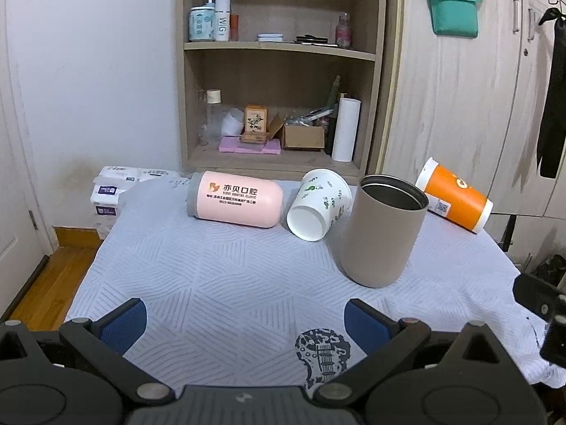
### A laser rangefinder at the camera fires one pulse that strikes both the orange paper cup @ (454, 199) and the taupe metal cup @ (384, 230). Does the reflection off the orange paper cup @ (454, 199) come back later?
Yes

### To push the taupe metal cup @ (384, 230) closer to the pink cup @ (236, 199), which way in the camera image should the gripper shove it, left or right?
Left

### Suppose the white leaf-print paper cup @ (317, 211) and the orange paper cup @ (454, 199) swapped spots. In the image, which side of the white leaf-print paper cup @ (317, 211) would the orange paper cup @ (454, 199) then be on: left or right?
Left

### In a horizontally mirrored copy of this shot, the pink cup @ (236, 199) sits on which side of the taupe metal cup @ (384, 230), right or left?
Right

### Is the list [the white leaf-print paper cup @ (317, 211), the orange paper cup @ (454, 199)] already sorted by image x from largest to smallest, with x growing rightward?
No

